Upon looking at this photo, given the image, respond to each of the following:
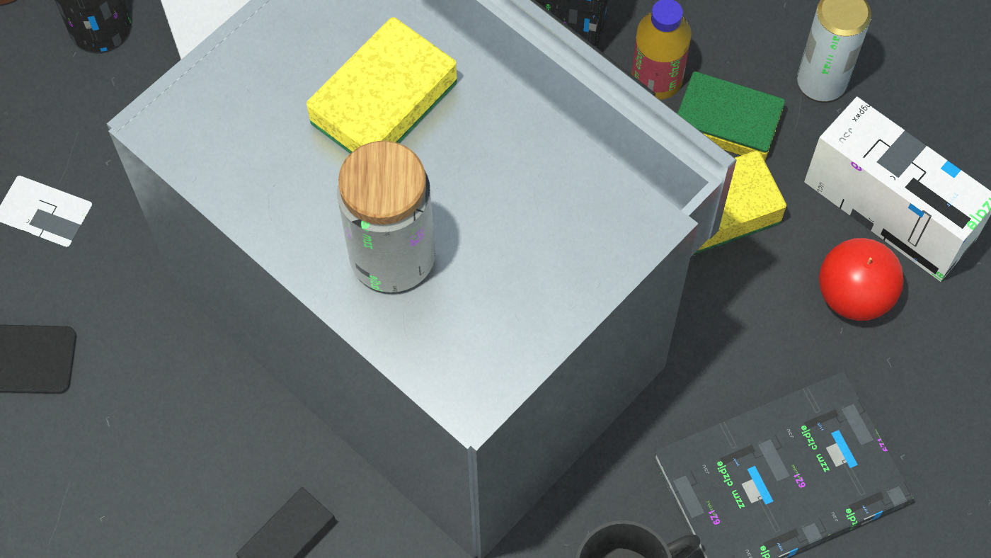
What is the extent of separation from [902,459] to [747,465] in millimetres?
151

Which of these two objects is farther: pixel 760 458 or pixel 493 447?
pixel 760 458

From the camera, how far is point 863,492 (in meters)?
1.60

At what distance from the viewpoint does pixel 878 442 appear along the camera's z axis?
5.322ft

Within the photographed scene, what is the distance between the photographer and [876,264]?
1.64 metres

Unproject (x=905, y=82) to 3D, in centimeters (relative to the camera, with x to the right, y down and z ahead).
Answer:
(42.9, -20.5, 180.5)

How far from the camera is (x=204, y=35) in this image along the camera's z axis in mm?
1790

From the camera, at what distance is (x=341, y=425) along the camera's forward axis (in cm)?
160.2

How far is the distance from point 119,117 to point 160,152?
0.05 meters

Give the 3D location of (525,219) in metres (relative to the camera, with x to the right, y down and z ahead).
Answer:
(0.024, -0.048, 1.390)

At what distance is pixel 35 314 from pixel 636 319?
24.68 inches

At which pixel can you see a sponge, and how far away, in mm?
[383,88], 1402 mm

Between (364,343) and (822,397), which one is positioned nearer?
(364,343)

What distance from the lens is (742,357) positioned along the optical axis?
5.509 feet

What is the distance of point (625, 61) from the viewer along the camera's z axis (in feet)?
5.96

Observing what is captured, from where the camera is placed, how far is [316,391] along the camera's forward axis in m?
1.57

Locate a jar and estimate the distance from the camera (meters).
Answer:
[386, 216], 1.244 meters

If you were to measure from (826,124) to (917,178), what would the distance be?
160 mm

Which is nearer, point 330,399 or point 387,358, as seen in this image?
point 387,358
